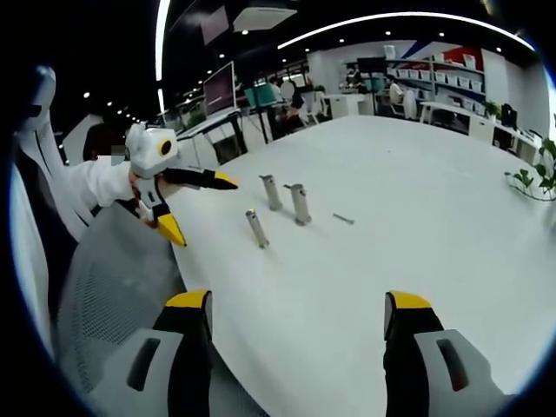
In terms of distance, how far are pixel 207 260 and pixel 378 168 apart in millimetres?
414

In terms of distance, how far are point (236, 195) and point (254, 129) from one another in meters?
1.892

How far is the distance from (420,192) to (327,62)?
5871 mm

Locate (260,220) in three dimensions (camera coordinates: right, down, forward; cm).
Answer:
(-5.3, 1.2, 33.3)

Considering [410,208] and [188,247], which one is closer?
[410,208]

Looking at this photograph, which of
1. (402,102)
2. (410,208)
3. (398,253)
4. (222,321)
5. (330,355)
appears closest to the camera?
(330,355)

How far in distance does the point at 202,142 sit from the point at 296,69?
4996 millimetres

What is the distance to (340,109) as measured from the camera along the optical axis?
2.964 metres

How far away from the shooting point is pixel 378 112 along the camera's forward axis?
3424 mm

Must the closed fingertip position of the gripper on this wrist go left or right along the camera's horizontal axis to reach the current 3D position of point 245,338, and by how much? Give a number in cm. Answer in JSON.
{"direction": "left", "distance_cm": 5.2}

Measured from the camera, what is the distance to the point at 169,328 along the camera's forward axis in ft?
0.164

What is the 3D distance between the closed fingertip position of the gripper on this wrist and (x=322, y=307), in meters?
0.077

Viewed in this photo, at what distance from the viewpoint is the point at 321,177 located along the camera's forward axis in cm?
41.4

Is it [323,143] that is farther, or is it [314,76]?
[314,76]

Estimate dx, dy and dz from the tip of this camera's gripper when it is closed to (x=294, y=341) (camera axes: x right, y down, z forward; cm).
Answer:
(0.1, 6.9, 3.1)

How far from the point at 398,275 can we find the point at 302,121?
2507 mm

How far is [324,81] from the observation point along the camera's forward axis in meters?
4.379

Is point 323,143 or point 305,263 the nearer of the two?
point 305,263

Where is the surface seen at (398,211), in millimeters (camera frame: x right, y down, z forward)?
(182, -3, 272)

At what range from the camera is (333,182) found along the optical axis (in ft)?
1.260

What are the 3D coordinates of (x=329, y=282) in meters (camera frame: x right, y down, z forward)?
(0.048, 0.082, 0.205)

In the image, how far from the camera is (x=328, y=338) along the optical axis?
152mm

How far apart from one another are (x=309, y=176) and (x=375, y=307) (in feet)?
1.073

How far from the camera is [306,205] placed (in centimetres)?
28.1

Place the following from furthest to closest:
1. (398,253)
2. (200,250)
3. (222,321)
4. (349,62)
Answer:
(349,62) > (200,250) > (398,253) > (222,321)

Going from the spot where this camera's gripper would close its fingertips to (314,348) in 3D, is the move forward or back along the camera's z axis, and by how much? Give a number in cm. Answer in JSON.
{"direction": "forward", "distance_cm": 2.1}

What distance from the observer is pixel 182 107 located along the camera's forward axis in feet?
12.420
